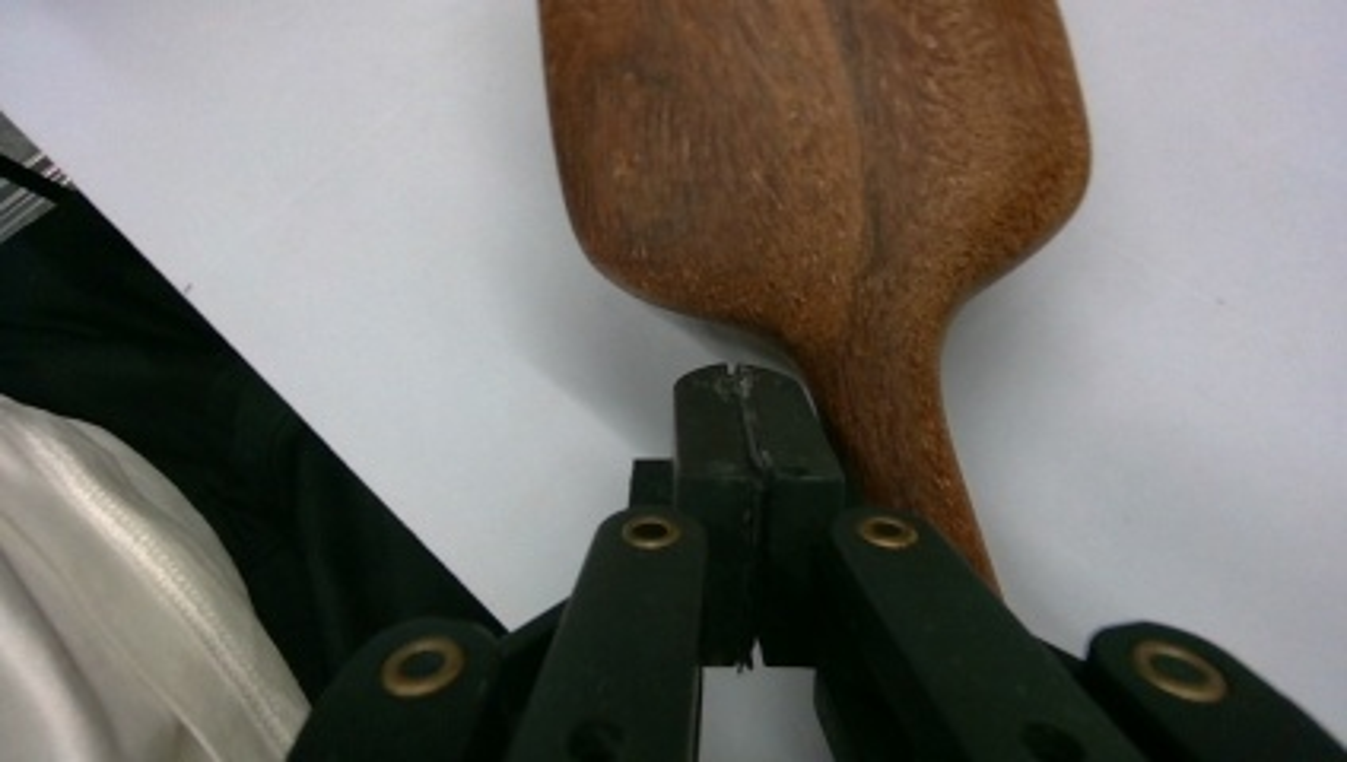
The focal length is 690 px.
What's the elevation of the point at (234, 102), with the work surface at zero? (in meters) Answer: 0.000
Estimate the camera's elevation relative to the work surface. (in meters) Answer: 0.116
